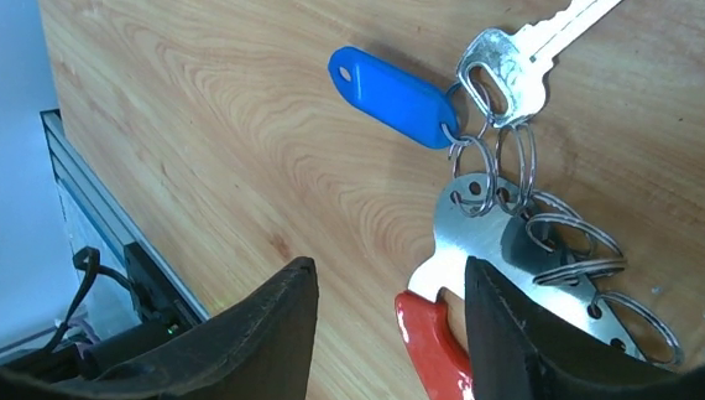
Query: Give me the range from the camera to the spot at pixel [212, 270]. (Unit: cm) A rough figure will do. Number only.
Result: 34
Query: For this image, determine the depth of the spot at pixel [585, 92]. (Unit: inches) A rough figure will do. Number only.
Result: 5
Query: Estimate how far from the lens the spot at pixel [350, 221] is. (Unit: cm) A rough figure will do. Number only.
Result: 21
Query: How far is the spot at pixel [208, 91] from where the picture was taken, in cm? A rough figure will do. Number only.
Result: 27
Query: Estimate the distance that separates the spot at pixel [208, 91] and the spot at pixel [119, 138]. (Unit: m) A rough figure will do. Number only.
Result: 0.16
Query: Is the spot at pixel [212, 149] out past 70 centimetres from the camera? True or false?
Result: False.
